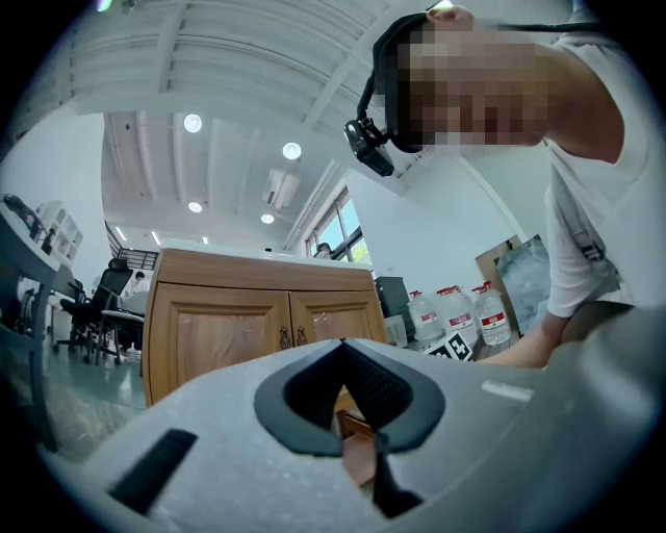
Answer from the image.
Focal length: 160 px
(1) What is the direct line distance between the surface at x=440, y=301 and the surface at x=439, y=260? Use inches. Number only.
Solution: 42.8
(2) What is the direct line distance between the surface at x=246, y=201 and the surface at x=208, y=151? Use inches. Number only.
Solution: 97.4
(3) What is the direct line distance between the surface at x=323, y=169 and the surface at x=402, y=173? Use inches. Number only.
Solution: 126.8
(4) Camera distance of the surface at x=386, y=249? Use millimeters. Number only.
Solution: 3017
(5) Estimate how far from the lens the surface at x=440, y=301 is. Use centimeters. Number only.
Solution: 128.6
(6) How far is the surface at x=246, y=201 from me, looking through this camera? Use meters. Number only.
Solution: 5.848
